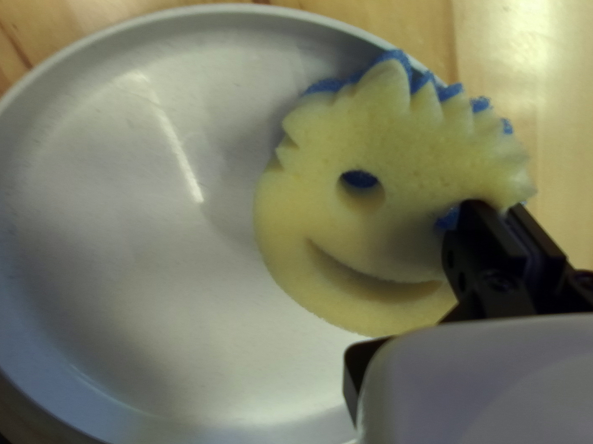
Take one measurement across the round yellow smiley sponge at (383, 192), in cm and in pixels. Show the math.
Real span ≈ 10.1 cm
Edge pixels: (302, 306), (460, 85)
Span in pixels = √((460 - 302)² + (306 - 85)²) = 272 px
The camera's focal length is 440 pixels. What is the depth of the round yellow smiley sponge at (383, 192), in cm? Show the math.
Distance = focal length · real span / span in pixels = 440 · 10.1 / 272 = 16.3 cm
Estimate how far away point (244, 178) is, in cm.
19.8
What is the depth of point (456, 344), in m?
0.07
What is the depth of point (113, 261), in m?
0.21
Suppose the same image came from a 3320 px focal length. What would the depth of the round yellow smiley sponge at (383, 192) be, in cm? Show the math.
Distance = focal length · real span / span in pixels = 3320 · 10.1 / 272 = 123.3 cm
